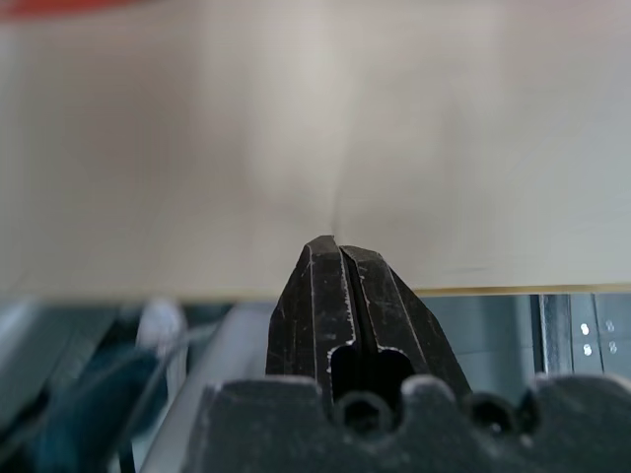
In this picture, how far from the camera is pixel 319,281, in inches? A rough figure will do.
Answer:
3
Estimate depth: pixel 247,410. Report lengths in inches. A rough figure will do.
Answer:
2
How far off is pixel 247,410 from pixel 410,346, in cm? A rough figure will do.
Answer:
3
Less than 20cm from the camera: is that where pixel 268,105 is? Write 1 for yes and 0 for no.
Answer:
1
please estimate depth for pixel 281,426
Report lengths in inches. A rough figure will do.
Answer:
2
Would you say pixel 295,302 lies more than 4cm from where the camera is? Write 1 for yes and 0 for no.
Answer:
1
